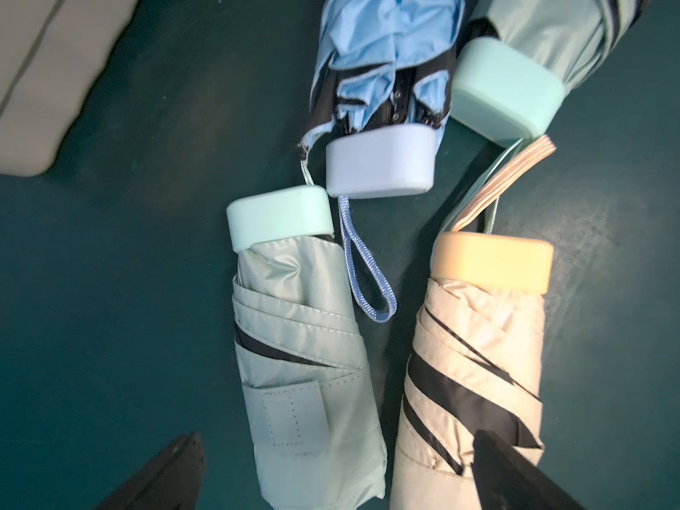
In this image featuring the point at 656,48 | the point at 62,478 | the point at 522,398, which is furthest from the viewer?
the point at 62,478

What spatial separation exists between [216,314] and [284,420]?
0.073 meters

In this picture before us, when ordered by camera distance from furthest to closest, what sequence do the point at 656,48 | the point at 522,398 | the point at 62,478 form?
the point at 62,478
the point at 656,48
the point at 522,398

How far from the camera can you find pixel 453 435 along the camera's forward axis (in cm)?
12.2

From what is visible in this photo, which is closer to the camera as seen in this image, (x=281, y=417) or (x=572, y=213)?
(x=281, y=417)

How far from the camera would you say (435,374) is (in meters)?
0.128

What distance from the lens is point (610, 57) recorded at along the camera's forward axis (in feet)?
0.513

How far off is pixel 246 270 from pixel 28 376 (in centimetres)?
17.3

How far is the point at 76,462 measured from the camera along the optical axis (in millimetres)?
175

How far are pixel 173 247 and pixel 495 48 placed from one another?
190 mm

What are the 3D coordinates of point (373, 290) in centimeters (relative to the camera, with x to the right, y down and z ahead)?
(1.9, 2.0, 16.2)

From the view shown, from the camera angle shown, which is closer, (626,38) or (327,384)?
(327,384)

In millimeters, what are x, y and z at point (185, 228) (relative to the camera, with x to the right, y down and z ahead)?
(-92, -14, 169)

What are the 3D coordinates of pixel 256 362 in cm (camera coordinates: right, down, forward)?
(-4.0, 4.9, 13.4)

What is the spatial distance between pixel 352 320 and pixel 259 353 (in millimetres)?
47

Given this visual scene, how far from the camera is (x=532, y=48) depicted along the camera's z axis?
134 millimetres

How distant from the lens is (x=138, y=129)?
17.0 centimetres

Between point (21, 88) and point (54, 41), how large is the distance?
0.082ft

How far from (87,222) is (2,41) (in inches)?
3.36

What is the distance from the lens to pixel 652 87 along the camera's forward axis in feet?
0.510

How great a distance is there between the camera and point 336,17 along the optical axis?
121mm

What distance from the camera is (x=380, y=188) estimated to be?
130 millimetres

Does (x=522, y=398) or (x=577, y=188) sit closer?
(x=522, y=398)
